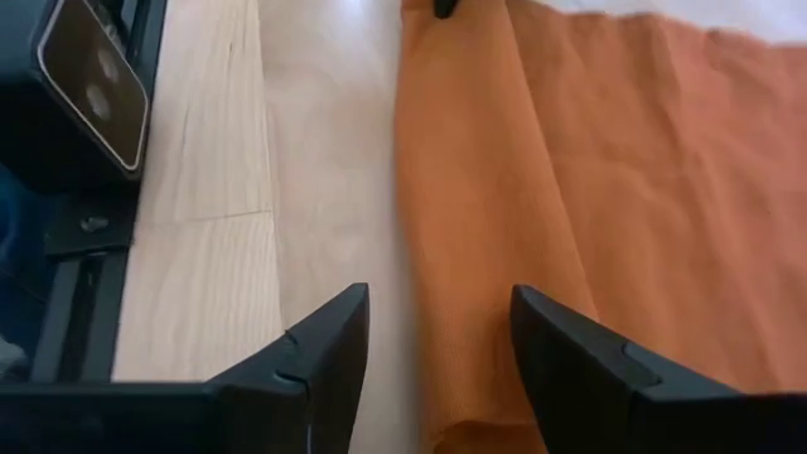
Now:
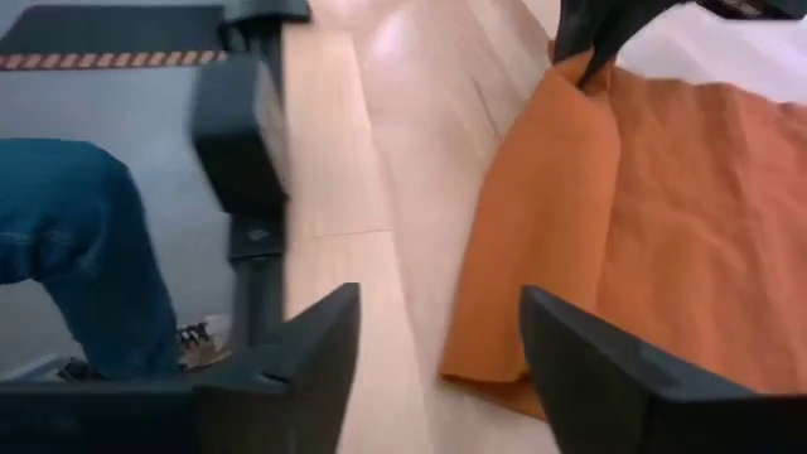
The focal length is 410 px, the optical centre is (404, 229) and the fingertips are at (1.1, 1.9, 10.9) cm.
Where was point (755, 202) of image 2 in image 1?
[692, 145]
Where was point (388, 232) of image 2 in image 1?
[268, 214]
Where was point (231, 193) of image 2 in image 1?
[40, 173]
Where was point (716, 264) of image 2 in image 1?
[656, 222]
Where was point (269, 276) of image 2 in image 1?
[105, 278]
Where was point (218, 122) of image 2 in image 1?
out of view
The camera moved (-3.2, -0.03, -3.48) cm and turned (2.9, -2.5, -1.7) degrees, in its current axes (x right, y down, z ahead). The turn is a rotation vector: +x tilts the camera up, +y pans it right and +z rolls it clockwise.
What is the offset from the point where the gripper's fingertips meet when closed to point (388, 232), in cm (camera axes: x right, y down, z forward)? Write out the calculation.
Same point in image 1: (268, 214)
Lens distortion: small
With the camera's turn undone = (268, 214) rotated by (-2.9, 2.5, 1.7) degrees = (288, 231)
Shift in x = 288 - 388 = -100 px
Pixels from centre = 288 - 404 = -116 px
Depth = (focal length · move right - pixels from centre · move ahead) / shift = (410 · (-3.2) - (-116) · (-3.48)) / (-100) = (-1312 - 403.68) / (-100) = -1715.68 / (-100) = 17.2 cm
Right of the camera = (x - centre x) · depth / focal length = (388 - 404) · 17.2 / 410 = -0.7 cm
Down from the camera = (y - centre y) · depth / focal length = (232 - 229) · 17.2 / 410 = 0.1 cm
Offset = (right, down, depth) - fingertips = (-0.7, 0.1, 17.2) - (1.1, 1.9, 10.9) = (-1.8, -1.8, 6.3) cm
Between the fingers? no
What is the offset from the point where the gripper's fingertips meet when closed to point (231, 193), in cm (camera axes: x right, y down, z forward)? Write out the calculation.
Same point in image 1: (40, 173)
Lens distortion: small
With the camera's turn undone = (40, 173) rotated by (-2.9, 2.5, 1.7) degrees = (74, 186)
Shift in x = 74 - 231 = -157 px
Pixels from centre = 74 - 404 = -330 px
Depth = (focal length · move right - pixels from centre · move ahead) / shift = (410 · (-3.2) - (-330) · (-3.48)) / (-157) = (-1312 - 1148.4) / (-157) = -2460.4 / (-157) = 15.7 cm
Right of the camera = (x - centre x) · depth / focal length = (231 - 404) · 15.7 / 410 = -6.6 cm
Down from the camera = (y - centre y) · depth / focal length = (193 - 229) · 15.7 / 410 = -1.4 cm
Offset = (right, down, depth) - fingertips = (-6.6, -1.4, 15.7) - (1.1, 1.9, 10.9) = (-7.7, -3.3, 4.8) cm
Between the fingers? no
